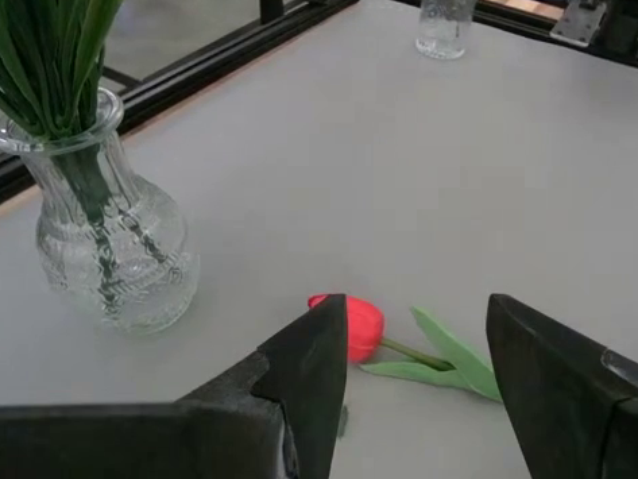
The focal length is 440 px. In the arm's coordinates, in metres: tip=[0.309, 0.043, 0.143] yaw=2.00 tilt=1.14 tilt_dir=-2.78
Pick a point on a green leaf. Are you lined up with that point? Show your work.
Green leaf: at (476, 373)
Where the gripper would land if lowered vertically: below the picture
Gap right in the picture ≈ 0.062 m
Gap up in the picture ≈ 0.058 m
Picture right, in the arm's axes = (cos(yaw), sin(yaw)) = (cos(2.00), sin(2.00)) = (-0.416, 0.909)
Picture up, in the arm's axes = (-sin(yaw), cos(yaw)) = (-0.909, -0.416)
Move = gap right · picture right + gap up · picture up = 0.062 · (-0.416, 0.909) + 0.058 · (-0.909, -0.416) = (-0.079, 0.032) m
New position = tip + move = (0.309, 0.043) + (-0.079, 0.032) = (0.230, 0.075) m
Distance to move = √((-0.079)² + 0.032²) = 0.085 m
Lined up (within 0.02 m)? 0.085 ≥ 0.02, so no
